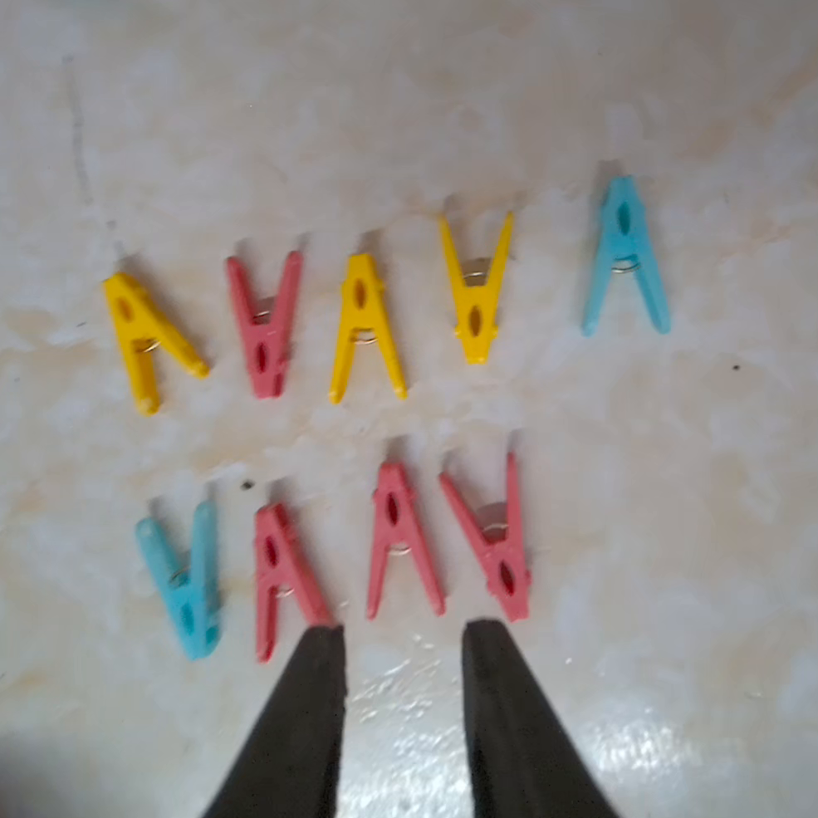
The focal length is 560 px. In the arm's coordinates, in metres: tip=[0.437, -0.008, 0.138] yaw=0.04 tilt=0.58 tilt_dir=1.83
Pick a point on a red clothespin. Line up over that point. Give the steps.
Red clothespin: pixel (400, 533)
Spot straight below the gripper: (443, 523)
Error right in the image ≈ -0.015 m
Error up in the image ≈ -0.001 m
Image right, in the arm's axes = (cos(yaw), sin(yaw)) = (cos(0.04), sin(0.04)) = (0.999, 0.040)
Image up, in the arm's axes = (-sin(yaw), cos(yaw)) = (-0.040, 0.999)
Move = error right · image right + error up · image up = -0.015 · (0.999, 0.040) + (-0.001) · (-0.040, 0.999) = (-0.015, -0.002) m
New position = tip + move = (0.437, -0.008) + (-0.015, -0.002) = (0.422, -0.010) m
Distance to move = √((-0.015)² + (-0.002)²) = 0.015 m
Lined up already (within 0.02 m)? 0.015 < 0.02, so yes
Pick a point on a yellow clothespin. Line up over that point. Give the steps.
Yellow clothespin: pixel (145, 329)
Spot straight below the gripper: (443, 523)
Error right in the image ≈ -0.121 m
Error up in the image ≈ 0.072 m
Image right, in the arm's axes = (cos(yaw), sin(yaw)) = (cos(0.04), sin(0.04)) = (0.999, 0.040)
Image up, in the arm's axes = (-sin(yaw), cos(yaw)) = (-0.040, 0.999)
Move = error right · image right + error up · image up = -0.121 · (0.999, 0.040) + 0.072 · (-0.040, 0.999) = (-0.124, 0.067) m
New position = tip + move = (0.437, -0.008) + (-0.124, 0.067) = (0.313, 0.059) m
Distance to move = √((-0.124)² + 0.067²) = 0.141 m
Lined up already (within 0.02 m)? 0.141 ≥ 0.02, so no
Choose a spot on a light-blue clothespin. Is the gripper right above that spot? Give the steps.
Light-blue clothespin: pixel (621, 249)
Spot straight below the gripper: (443, 523)
Error right in the image ≈ 0.067 m
Error up in the image ≈ 0.096 m
Image right, in the arm's axes = (cos(yaw), sin(yaw)) = (cos(0.04), sin(0.04)) = (0.999, 0.040)
Image up, in the arm's axes = (-sin(yaw), cos(yaw)) = (-0.040, 0.999)
Move = error right · image right + error up · image up = 0.067 · (0.999, 0.040) + 0.096 · (-0.040, 0.999) = (0.063, 0.099) m
New position = tip + move = (0.437, -0.008) + (0.063, 0.099) = (0.500, 0.091) m
Distance to move = √(0.063² + 0.099²) = 0.117 m
Lined up (within 0.02 m)? 0.117 ≥ 0.02, so no
